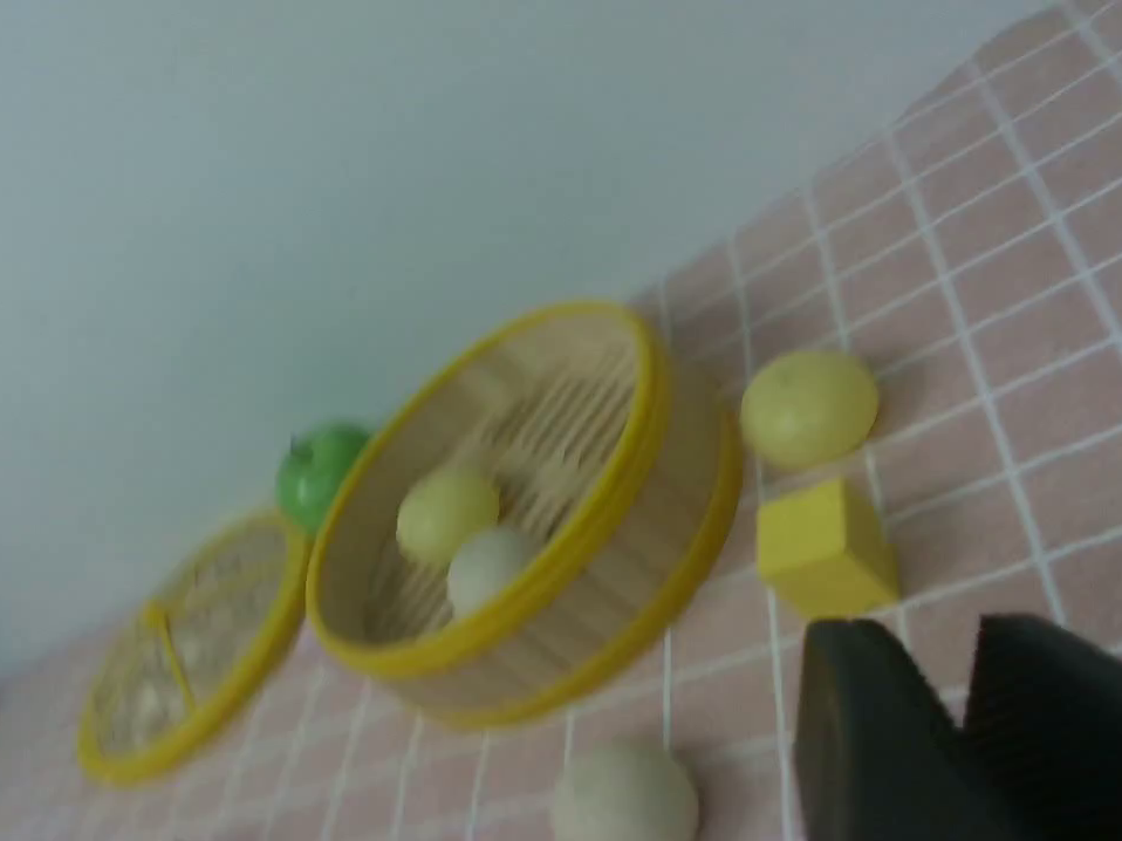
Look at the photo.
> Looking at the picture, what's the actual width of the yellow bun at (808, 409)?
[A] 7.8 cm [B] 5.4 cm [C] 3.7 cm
B
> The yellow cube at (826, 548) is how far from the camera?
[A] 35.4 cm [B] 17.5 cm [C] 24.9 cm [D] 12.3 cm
A
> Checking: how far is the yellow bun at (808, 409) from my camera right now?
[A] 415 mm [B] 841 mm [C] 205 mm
A
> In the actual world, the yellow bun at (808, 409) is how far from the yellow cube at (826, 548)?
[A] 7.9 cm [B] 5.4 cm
A
